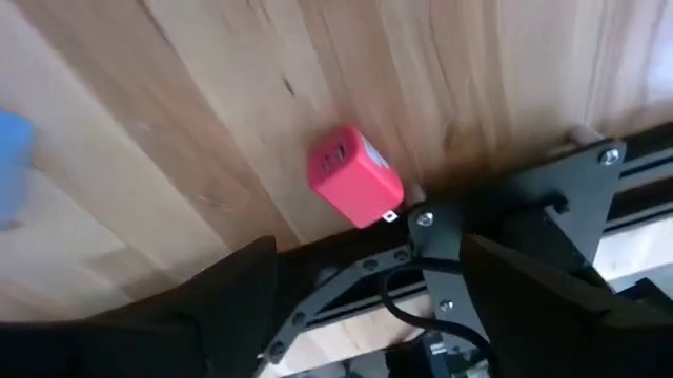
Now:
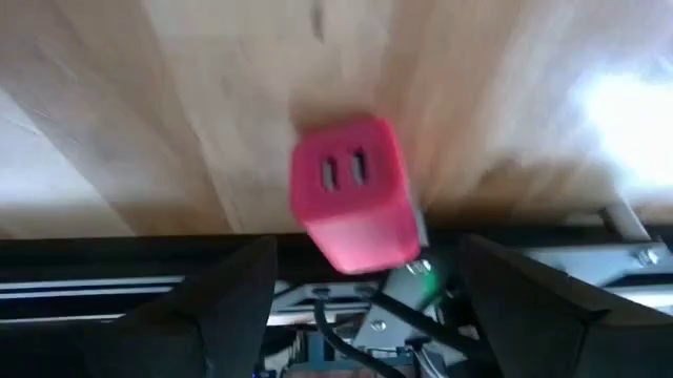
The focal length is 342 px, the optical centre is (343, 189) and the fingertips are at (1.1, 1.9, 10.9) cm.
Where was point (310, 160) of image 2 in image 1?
[315, 160]
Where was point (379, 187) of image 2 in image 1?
[349, 155]
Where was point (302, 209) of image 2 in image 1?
[314, 182]
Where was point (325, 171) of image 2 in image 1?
[325, 162]
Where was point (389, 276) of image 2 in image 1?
[412, 237]
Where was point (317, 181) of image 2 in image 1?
[320, 168]
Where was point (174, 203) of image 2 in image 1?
[259, 230]
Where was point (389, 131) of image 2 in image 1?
[352, 129]
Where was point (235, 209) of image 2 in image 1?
[295, 222]
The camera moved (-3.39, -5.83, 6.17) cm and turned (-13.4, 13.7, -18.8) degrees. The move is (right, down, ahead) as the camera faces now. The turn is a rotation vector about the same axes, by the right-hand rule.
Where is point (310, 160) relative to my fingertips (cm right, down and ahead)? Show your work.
Match in image 1: (315, 160)
Lens distortion: small
Without the rotation = (315, 160) rotated by (13.4, -13.7, 18.8) degrees = (253, 51)
Shift in y = 51 - 160 = -109 px
Pixels from centre = 51 - 189 = -138 px
Depth = (focal length * move down - pixels from centre * move ahead) / shift = (342 * (-5.83) - (-138) * 6.17) / (-109) = (-1993.86 - (-851.46)) / (-109) = -1142.4 / (-109) = 10.5 cm
Right of the camera = (x - centre x) * depth / focal length = (310 - 343) * 10.5 / 342 = -1.0 cm
Down from the camera = (y - centre y) * depth / focal length = (160 - 189) * 10.5 / 342 = -0.9 cm
From the fingertips = (right, down, depth) - fingertips = (-1.0, -0.9, 10.5) - (1.1, 1.9, 10.9) = (-2.1, -2.8, -0.4) cm
Is that point where the fingertips would close? no
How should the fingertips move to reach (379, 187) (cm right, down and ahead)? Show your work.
Match in image 1: (349, 155)
Lens distortion: small
Without the rotation = (349, 155) rotated by (13.4, -13.7, 18.8) degrees = (291, 60)
Shift in y = 60 - 187 = -127 px
Pixels from centre = 60 - 189 = -129 px
Depth = (focal length * move down - pixels from centre * move ahead) / shift = (342 * (-5.83) - (-129) * 6.17) / (-127) = (-1993.86 - (-795.93)) / (-127) = -1197.93 / (-127) = 9.4 cm
Right of the camera = (x - centre x) * depth / focal length = (379 - 343) * 9.4 / 342 = 1.0 cm
Down from the camera = (y - centre y) * depth / focal length = (187 - 189) * 9.4 / 342 = -0.1 cm
From the fingertips = (right, down, depth) - fingertips = (1.0, -0.1, 9.4) - (1.1, 1.9, 10.9) = (-0.1, -2.0, -1.5) cm
Is that point where the fingertips would close? no
